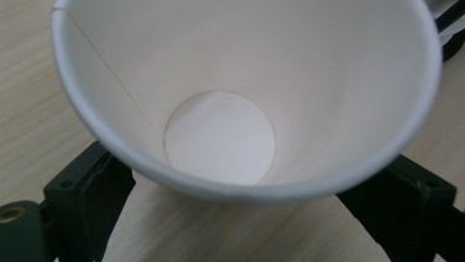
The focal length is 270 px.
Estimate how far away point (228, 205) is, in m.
0.14
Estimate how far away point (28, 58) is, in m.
0.16
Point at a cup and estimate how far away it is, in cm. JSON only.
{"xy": [240, 87], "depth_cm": 13.3}
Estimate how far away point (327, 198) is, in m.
0.14
